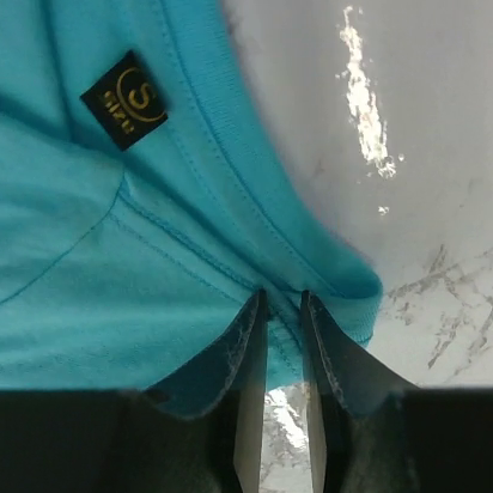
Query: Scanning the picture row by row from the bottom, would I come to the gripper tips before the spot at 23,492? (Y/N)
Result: N.
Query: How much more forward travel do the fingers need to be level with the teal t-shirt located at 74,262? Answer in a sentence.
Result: Measured along the approach axis, the fingertips are short of the teal t-shirt located at 74,262 by 0.6 cm.
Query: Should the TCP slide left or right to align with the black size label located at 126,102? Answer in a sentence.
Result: Relative to my fingers, the black size label located at 126,102 is on my left.
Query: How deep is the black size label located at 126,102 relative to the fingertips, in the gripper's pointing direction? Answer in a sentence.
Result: For the fingertips to be even with the black size label located at 126,102, the arm must advance 2.1 cm.
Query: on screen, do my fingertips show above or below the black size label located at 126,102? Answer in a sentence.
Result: In the picture, the fingertips are below the black size label located at 126,102.
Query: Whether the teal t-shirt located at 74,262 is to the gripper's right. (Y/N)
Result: N
